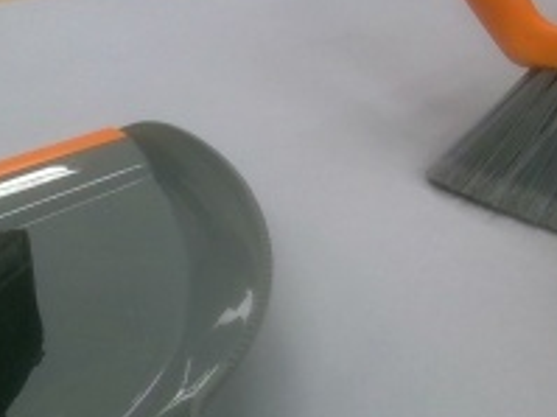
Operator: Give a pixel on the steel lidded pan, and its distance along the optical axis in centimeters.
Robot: Steel lidded pan not found.
